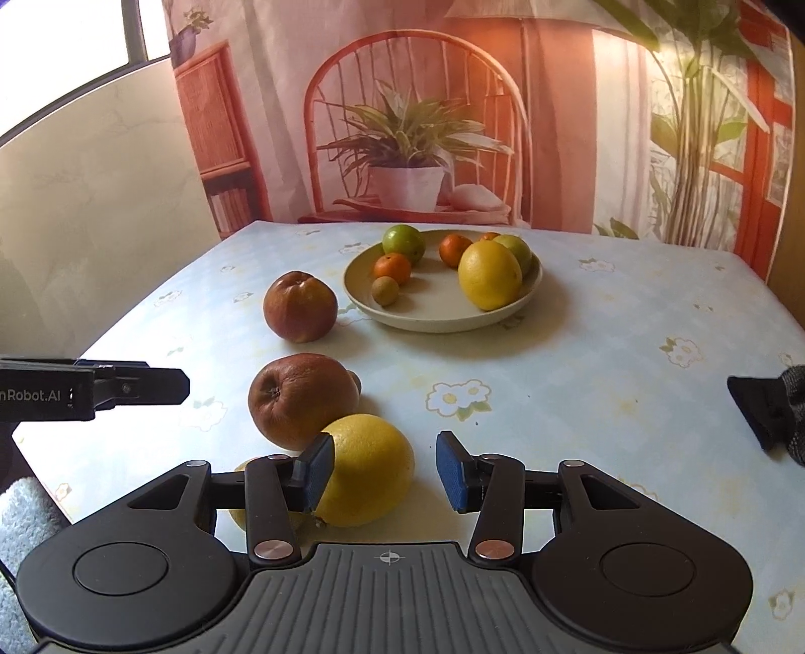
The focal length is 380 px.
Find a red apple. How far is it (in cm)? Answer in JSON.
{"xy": [300, 307], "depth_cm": 30.7}
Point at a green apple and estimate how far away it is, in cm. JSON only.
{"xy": [403, 239], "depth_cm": 39.2}
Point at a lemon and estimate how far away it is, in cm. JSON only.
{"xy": [490, 275], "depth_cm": 29.7}
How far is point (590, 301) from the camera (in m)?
0.325
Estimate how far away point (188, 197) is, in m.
0.923
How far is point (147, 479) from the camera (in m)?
0.232
